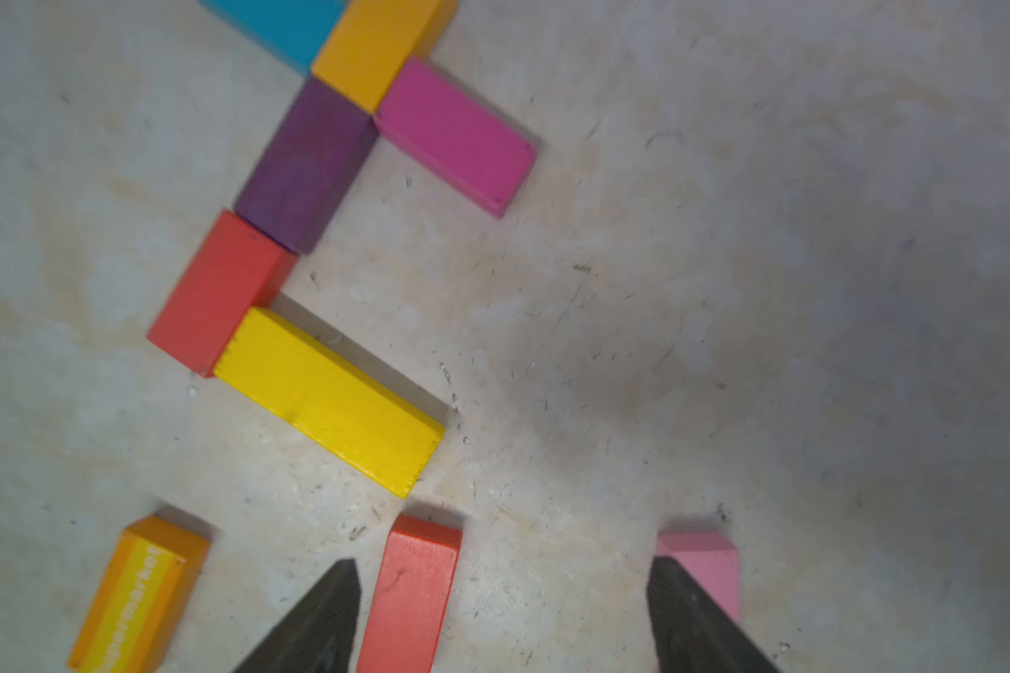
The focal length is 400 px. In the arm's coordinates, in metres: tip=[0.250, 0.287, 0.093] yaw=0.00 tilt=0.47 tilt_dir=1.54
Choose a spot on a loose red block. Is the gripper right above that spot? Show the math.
Loose red block: pixel (413, 590)
Where the gripper would land: (508, 458)
Error right in the image ~ -0.038 m
Error up in the image ~ -0.045 m
Image right, in the arm's axes = (cos(yaw), sin(yaw)) = (cos(0.00), sin(0.00)) = (1.000, 0.000)
Image up, in the arm's axes = (-sin(yaw), cos(yaw)) = (0.000, 1.000)
Move = error right * image right + error up * image up = -0.038 * (1.000, 0.000) + (-0.045) * (0.000, 1.000) = (-0.038, -0.045) m
Goal = tip + move = (0.250, 0.287) + (-0.038, -0.045) = (0.212, 0.242) m
Length of the move = sqrt((-0.038)**2 + (-0.045)**2) = 0.059 m
Lined up (within 0.02 m)? 0.059 >= 0.02, so no
